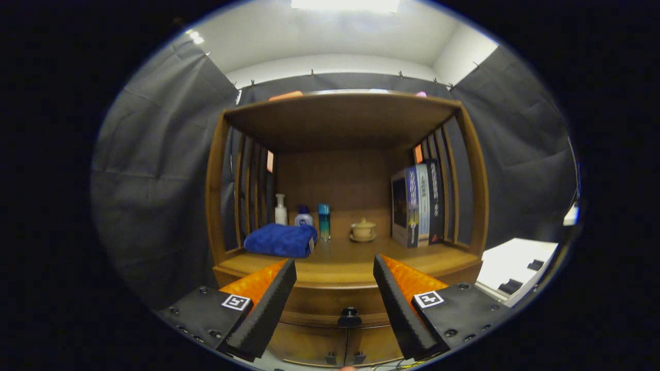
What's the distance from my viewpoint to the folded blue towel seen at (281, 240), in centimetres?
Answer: Approximately 42.9 cm.
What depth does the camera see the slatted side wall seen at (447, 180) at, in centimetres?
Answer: 38.3 cm.
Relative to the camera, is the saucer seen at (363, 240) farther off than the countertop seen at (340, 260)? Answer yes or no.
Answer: Yes
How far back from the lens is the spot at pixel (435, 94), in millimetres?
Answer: Roughly 1102 mm.
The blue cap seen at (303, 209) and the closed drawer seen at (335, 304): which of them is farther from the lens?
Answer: Probably the blue cap.
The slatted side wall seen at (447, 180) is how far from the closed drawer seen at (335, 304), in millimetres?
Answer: Best guess: 428 mm.
